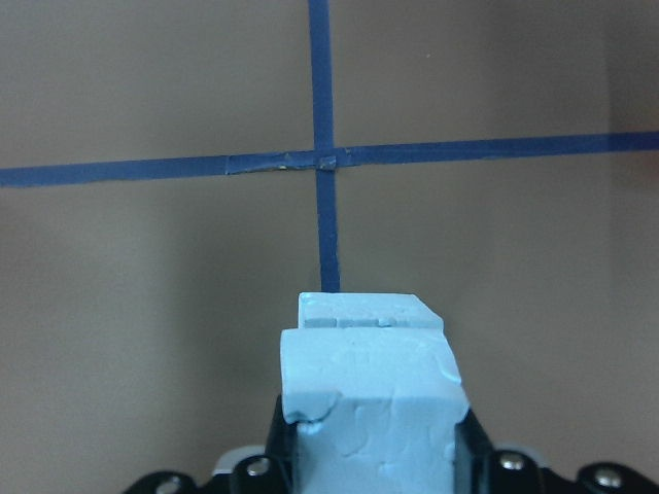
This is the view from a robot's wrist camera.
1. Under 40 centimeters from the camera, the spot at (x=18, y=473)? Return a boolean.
True
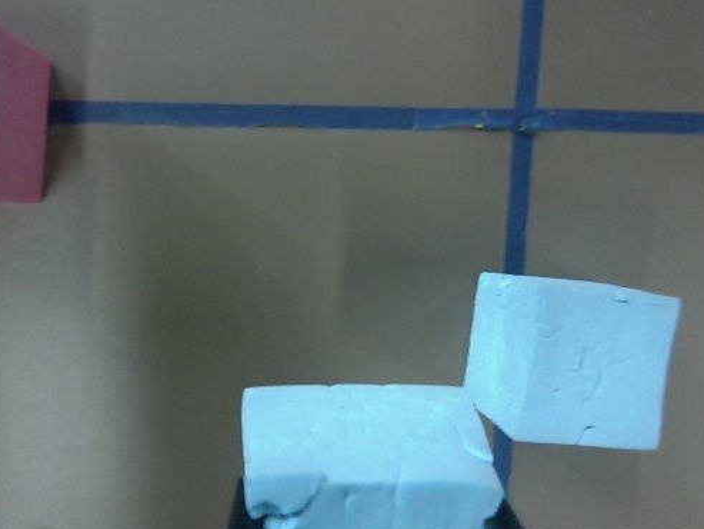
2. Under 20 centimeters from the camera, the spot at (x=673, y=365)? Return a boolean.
False
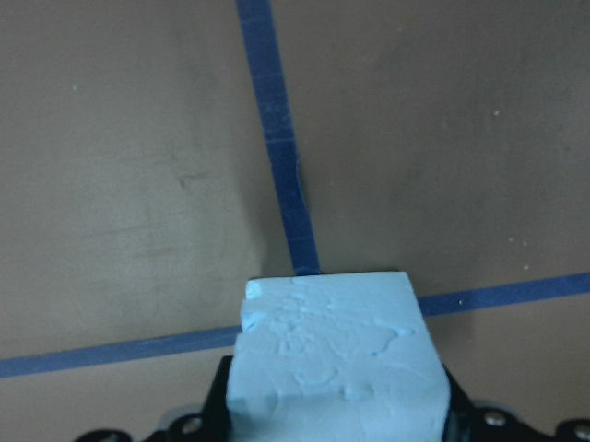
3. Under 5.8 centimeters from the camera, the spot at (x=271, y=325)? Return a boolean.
False
